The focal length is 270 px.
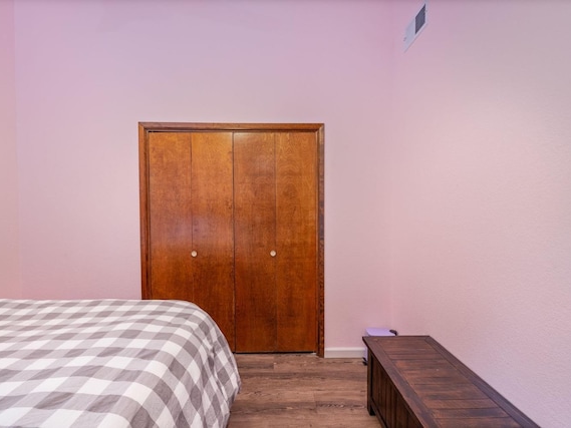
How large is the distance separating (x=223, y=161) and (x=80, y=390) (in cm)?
183

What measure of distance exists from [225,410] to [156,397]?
1.82 feet

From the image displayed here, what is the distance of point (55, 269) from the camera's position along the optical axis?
2.32 metres

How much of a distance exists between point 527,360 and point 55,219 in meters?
3.29

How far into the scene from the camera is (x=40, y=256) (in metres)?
2.31

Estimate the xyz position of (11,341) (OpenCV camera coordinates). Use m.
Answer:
(-1.14, 0.53, 1.08)

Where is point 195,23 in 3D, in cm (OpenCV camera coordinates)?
(-78, -164, 227)

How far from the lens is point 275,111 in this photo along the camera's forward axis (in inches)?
91.9

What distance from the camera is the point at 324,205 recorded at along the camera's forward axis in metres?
2.37

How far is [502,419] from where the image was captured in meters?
1.04

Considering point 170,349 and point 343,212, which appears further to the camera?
point 343,212

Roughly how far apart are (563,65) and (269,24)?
207cm

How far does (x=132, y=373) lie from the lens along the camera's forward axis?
34.6 inches

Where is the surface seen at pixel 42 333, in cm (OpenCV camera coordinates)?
(-108, 53, 116)

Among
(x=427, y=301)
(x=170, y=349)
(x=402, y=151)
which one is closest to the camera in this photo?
(x=170, y=349)

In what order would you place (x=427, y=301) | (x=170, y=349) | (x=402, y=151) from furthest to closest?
(x=402, y=151) > (x=427, y=301) > (x=170, y=349)

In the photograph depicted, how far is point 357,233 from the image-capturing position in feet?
7.84

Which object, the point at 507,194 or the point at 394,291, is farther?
the point at 394,291

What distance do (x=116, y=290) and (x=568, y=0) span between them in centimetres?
318

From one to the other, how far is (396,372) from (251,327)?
1.37 metres

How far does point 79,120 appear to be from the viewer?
7.45ft

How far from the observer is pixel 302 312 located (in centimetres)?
239
